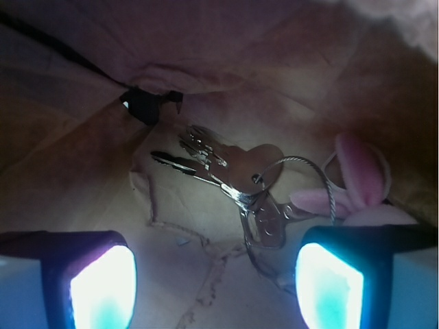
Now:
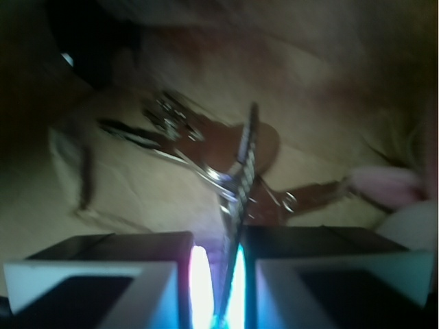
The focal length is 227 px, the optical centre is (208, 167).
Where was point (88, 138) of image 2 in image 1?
[148, 167]
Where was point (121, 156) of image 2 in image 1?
[173, 180]
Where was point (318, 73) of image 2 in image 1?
[315, 118]
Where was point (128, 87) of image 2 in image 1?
[172, 125]
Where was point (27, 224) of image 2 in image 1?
[113, 229]
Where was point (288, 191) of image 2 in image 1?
[288, 203]
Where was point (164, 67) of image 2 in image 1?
[199, 112]
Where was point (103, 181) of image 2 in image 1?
[163, 199]
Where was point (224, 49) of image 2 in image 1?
[244, 98]
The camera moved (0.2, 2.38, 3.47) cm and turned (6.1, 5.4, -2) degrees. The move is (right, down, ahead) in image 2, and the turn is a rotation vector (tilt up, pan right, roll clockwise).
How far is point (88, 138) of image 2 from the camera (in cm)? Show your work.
Same point in image 1: (148, 167)
Lens distortion: small
Without the rotation = (148, 167) rotated by (-6.1, -5.4, 2) degrees = (124, 189)
Shift in y = 189 - 138 = 51 px
Pixels from centre = 189 - 167 = 22 px
Depth = (focal length × move down - pixels from centre × move ahead) / shift = (227 × 2.38 - 22 × 3.47) / 51 = (540.26 - 76.34) / 51 = 463.92 / 51 = 9.1 cm
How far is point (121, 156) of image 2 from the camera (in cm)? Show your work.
Same point in image 1: (173, 180)
Lens distortion: small
Without the rotation = (173, 180) rotated by (-6.1, -5.4, 2) degrees = (149, 203)
Shift in y = 203 - 156 = 47 px
Pixels from centre = 203 - 167 = 36 px
Depth = (focal length × move down - pixels from centre × move ahead) / shift = (227 × 2.38 - 36 × 3.47) / 47 = (540.26 - 124.92) / 47 = 415.34 / 47 = 8.8 cm
